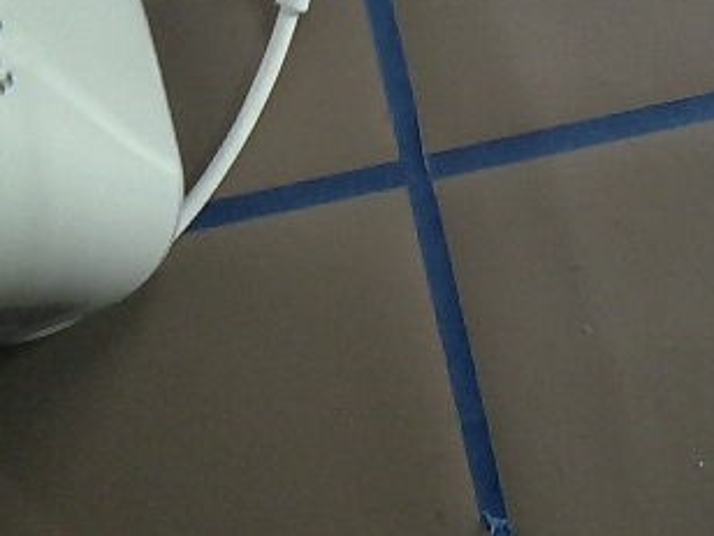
Q: I'm wondering how far point [536, 179] is from point [608, 393]. Use centimeters.
A: approx. 7.9 cm
Q: Estimate how far from the lens point [38, 483] is. Use centimeters.
A: approx. 39.8 cm
Q: What's the depth of point [515, 316] in this frame (centimeters)?
A: approx. 37.5 cm
Q: How much distance separates the camera from point [536, 179] (centimeters)?
A: approx. 37.4 cm
Q: Depth to point [622, 523], please. Use centimeters.
A: approx. 36.9 cm
